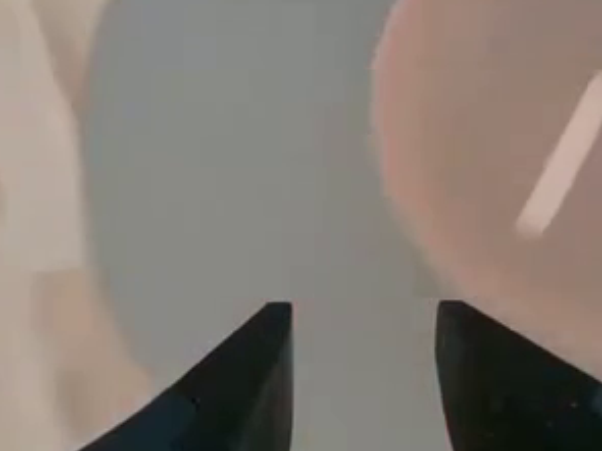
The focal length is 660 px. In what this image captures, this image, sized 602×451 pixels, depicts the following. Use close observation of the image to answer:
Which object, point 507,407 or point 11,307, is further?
point 11,307

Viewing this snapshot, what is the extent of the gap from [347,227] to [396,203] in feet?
0.21

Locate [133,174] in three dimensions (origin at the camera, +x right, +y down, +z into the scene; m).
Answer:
(-0.075, -0.023, 0.301)

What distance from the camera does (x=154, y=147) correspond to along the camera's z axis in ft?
0.99

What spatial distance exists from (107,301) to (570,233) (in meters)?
0.20

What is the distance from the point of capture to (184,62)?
30.4 centimetres

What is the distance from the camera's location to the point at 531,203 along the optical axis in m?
0.28

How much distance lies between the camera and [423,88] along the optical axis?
0.798ft

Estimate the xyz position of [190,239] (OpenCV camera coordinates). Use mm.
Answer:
(-48, 6, 292)

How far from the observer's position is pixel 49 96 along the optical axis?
12.38 inches

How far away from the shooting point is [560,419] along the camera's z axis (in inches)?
2.63

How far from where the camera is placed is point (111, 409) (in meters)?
0.29

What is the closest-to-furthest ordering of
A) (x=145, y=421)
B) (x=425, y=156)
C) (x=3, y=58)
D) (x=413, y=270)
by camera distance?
(x=145, y=421) → (x=425, y=156) → (x=413, y=270) → (x=3, y=58)

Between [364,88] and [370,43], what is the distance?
20mm

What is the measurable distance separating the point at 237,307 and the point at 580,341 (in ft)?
0.45

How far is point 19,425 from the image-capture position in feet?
0.97

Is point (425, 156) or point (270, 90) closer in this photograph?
point (425, 156)

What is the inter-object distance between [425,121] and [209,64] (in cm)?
11.0

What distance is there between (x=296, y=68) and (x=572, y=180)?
5.02 inches

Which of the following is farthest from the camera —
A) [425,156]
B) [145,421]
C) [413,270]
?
[413,270]

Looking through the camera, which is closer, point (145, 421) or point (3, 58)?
point (145, 421)

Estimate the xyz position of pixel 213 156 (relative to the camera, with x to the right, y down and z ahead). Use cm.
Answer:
(-3.9, -3.1, 29.6)

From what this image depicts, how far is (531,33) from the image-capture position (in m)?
0.27
